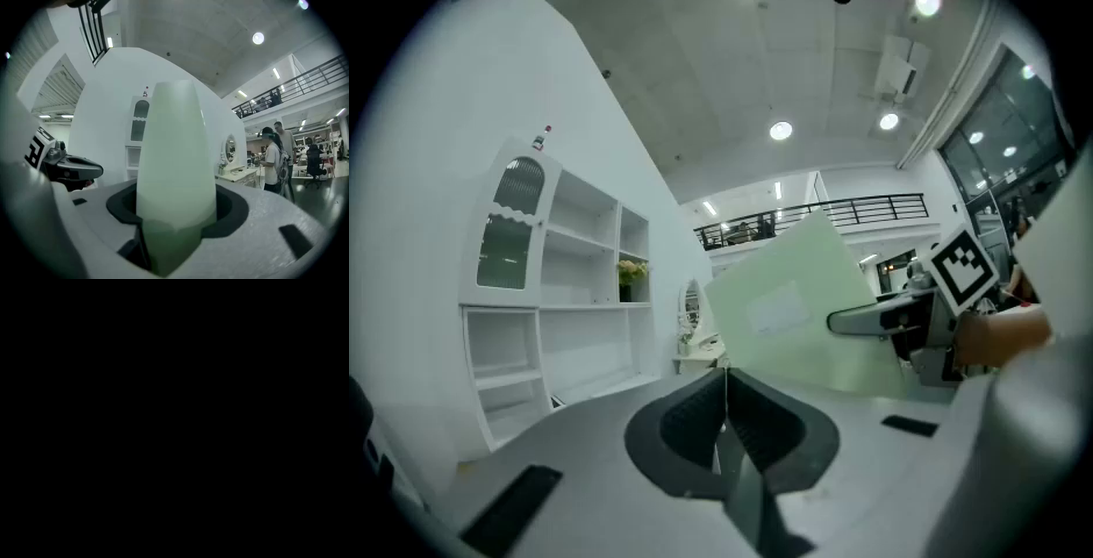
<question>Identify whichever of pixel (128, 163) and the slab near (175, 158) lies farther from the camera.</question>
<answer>pixel (128, 163)</answer>
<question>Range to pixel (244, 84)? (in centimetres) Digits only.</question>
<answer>321.6</answer>
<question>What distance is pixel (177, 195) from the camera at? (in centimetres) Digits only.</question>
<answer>6.0</answer>
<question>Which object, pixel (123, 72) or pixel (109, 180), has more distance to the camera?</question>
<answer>pixel (123, 72)</answer>
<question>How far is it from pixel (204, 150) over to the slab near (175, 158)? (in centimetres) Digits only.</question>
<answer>3.2</answer>
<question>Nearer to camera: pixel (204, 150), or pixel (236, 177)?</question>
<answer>pixel (204, 150)</answer>
